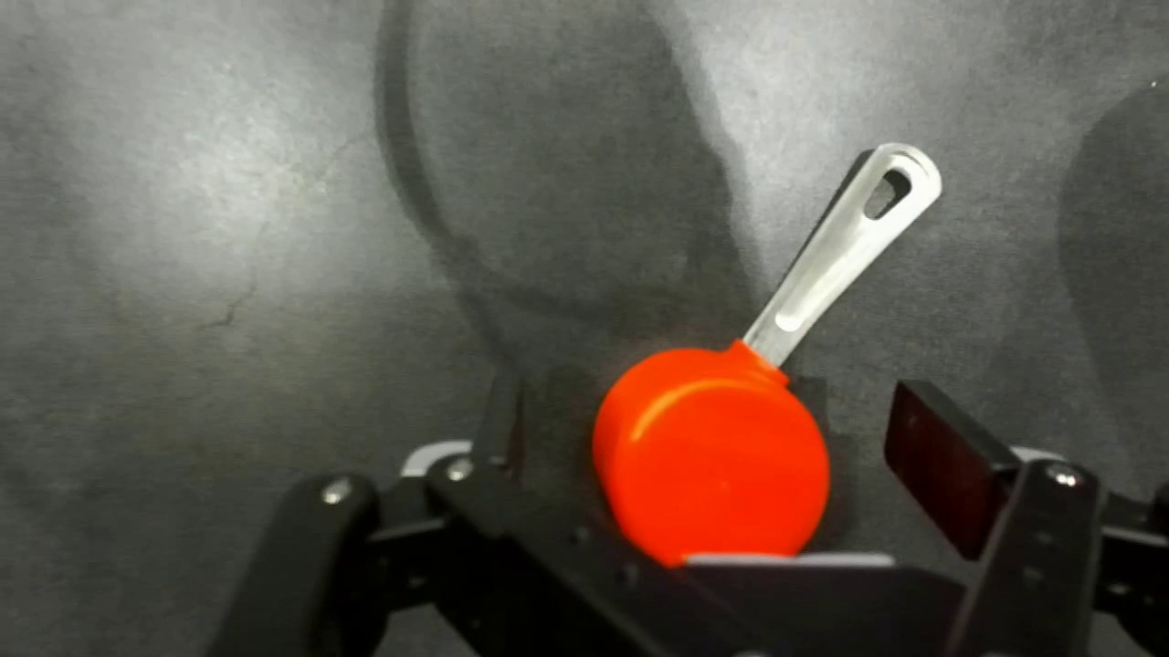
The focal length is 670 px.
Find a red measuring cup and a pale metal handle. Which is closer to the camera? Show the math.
Red measuring cup: at (708, 443), depth ≈ 14.8 cm
Pale metal handle: at (854, 235), depth ≈ 18.1 cm
Compare the depths: 14.8 < 18.1
Answer: red measuring cup
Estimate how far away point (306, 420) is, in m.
0.182
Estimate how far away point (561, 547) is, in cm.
8.7
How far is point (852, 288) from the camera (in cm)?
18.4
